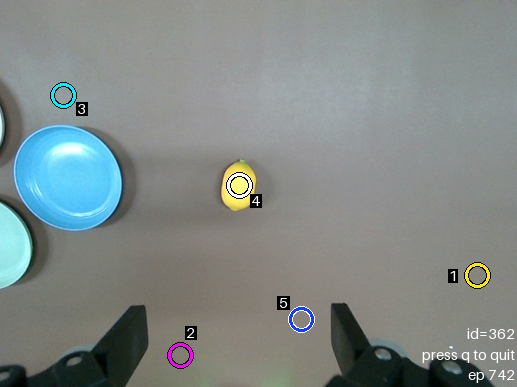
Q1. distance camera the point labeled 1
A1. roughly 640 mm

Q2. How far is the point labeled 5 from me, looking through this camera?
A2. roughly 666 mm

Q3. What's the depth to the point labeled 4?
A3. roughly 538 mm

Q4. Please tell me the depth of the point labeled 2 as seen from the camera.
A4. roughly 688 mm

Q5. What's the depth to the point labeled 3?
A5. roughly 573 mm

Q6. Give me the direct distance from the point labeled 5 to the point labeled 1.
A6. roughly 376 mm

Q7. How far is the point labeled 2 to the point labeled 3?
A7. roughly 585 mm

